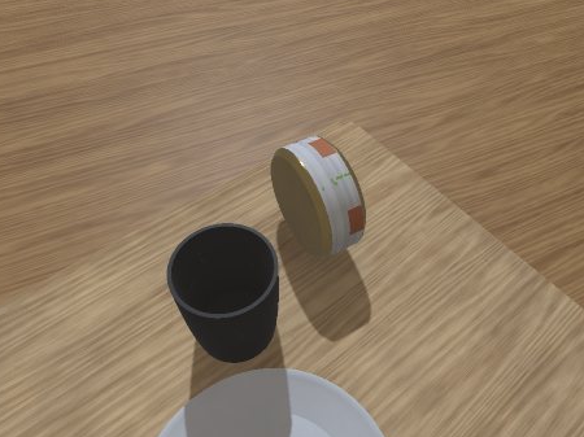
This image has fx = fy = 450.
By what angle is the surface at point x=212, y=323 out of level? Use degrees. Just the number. 89
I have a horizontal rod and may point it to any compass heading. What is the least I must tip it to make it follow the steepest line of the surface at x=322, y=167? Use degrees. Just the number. 11
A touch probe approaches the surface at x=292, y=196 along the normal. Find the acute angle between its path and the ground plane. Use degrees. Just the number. 0
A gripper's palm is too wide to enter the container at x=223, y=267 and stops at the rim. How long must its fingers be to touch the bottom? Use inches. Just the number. 3.0
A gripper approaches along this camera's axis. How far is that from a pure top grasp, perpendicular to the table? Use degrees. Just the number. 37
